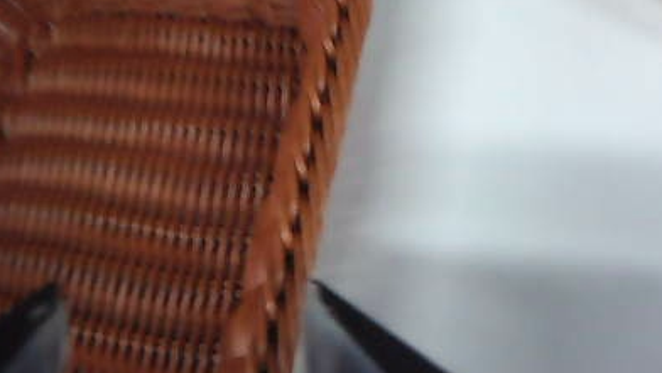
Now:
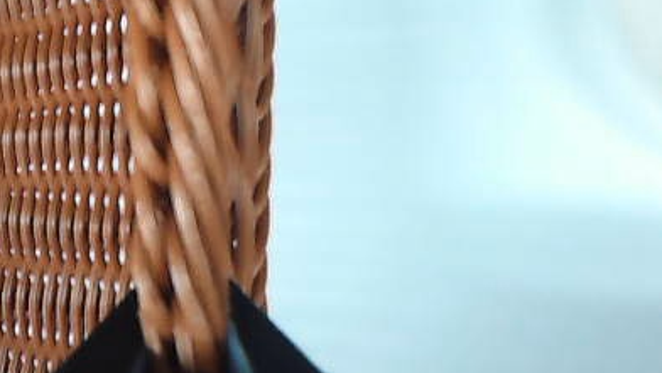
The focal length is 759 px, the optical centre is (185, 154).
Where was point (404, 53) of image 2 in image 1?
out of view
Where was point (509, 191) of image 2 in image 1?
[444, 56]
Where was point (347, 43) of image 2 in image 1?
out of view
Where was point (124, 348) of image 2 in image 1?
on the gripper
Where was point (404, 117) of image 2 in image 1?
out of view
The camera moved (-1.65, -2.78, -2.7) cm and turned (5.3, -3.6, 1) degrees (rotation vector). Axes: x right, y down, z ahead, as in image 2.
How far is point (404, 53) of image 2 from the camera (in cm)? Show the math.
Same point in image 1: out of view, so can't triangulate
Depth by eye ≈ 36.5 cm
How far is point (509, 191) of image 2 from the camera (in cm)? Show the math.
Same point in image 1: (444, 56)
Lens distortion: small
Corrected for the turn = (444, 56) rotated by (-5.3, 3.6, -1) degrees = (495, 120)
Disparity in y = 120 − 191 = -71 px
Pixels from centre = 120 − 154 = -34 px
Depth = (focal length × move down − pixels from centre × move ahead) / disparity = (759 × (-2.78) − (-34) × (-2.7)) / (-71) = (-2110.02 − 91.8) / (-71) = -2201.82 / (-71) = 31.0 cm
